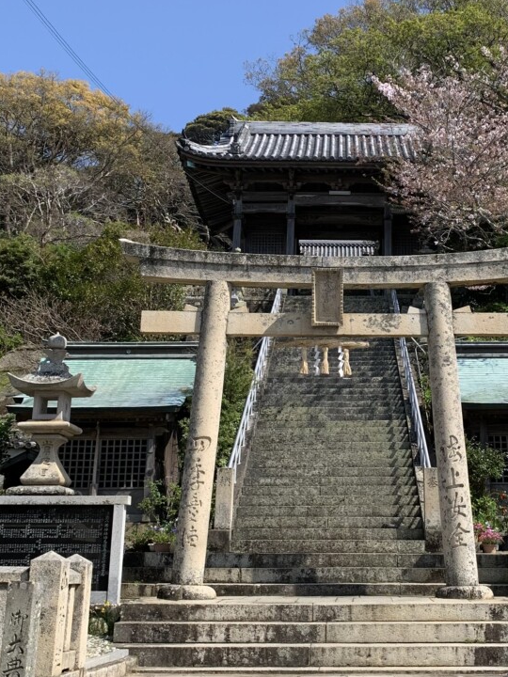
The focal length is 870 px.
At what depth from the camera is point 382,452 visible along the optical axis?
1632 cm

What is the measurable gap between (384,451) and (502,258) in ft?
16.9

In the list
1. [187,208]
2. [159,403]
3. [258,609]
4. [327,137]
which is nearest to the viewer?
[258,609]

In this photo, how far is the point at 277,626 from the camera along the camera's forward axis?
9.72 metres

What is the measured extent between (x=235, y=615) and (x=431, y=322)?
4.77 meters

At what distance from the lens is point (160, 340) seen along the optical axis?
23759 mm

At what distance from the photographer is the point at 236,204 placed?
101 ft

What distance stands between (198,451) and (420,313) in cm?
374

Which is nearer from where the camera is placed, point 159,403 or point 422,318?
point 422,318

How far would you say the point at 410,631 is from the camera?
376 inches

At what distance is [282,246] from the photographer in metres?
31.3

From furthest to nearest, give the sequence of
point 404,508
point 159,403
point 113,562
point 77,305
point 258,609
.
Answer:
point 77,305
point 159,403
point 404,508
point 113,562
point 258,609

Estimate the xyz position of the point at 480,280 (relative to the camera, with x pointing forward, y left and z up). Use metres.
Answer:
(12.65, -3.35, 0.85)

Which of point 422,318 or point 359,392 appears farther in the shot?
point 359,392

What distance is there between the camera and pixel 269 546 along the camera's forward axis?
13.6m

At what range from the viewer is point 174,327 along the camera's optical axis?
12.7 metres

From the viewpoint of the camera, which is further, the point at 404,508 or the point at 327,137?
the point at 327,137

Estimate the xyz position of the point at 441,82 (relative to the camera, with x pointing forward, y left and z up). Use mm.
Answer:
(29961, -6642, 9105)

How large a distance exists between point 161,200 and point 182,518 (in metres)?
30.4

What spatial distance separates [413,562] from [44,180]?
28.7 meters

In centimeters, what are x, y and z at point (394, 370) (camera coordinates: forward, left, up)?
(2002, -325, -74)

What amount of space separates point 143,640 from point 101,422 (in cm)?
991

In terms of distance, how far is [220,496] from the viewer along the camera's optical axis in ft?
45.3
